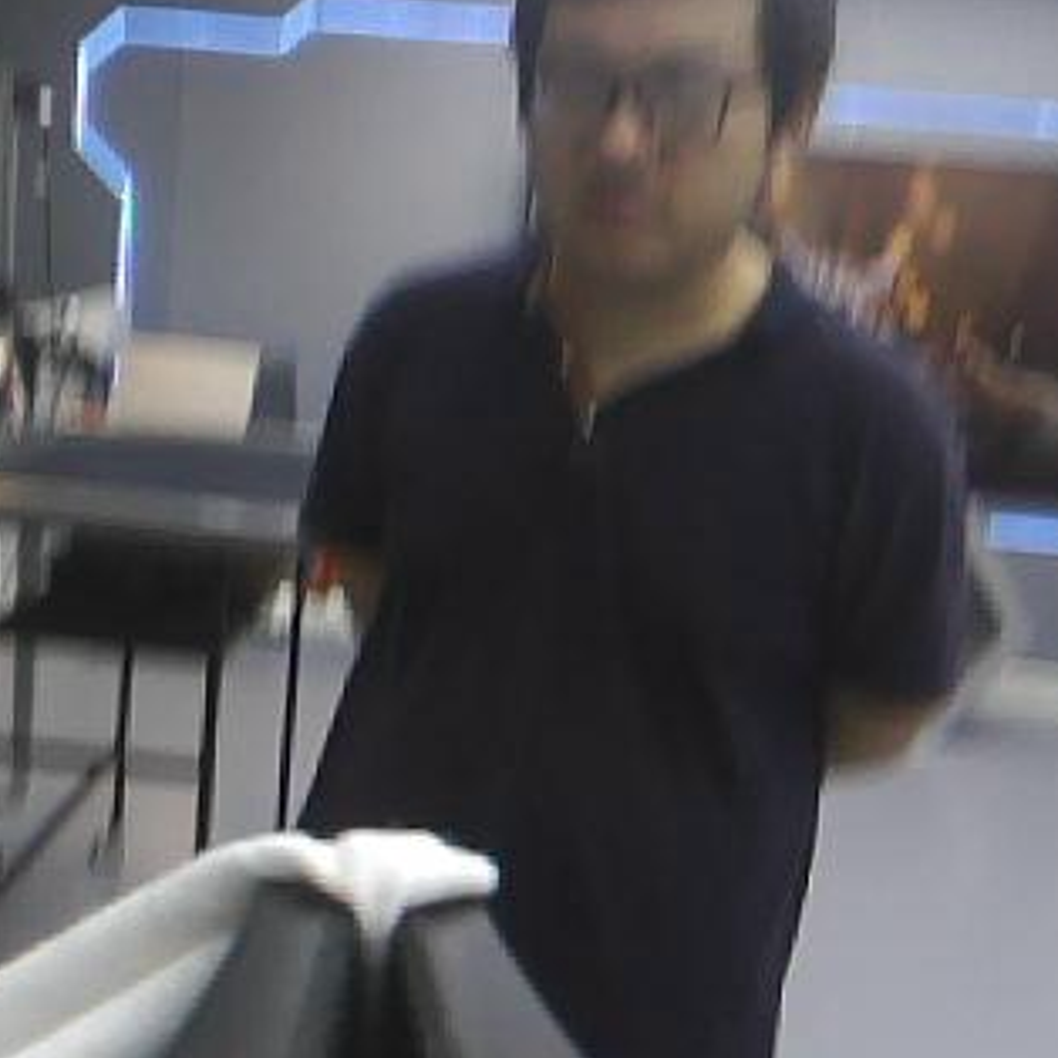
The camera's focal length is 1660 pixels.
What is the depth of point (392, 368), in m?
1.097
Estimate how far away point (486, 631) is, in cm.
104.8
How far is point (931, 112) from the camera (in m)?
5.069
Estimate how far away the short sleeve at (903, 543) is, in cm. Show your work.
Actual size ≈ 19.0 cm
Edges: (893, 695), (915, 376)
Size in the image = sqrt((915 - 893)^2 + (695 - 376)^2) = 320 px
Distance from the camera = focal length * actual size / size in the image = 1660 * 19.0 / 320 = 98.6 cm
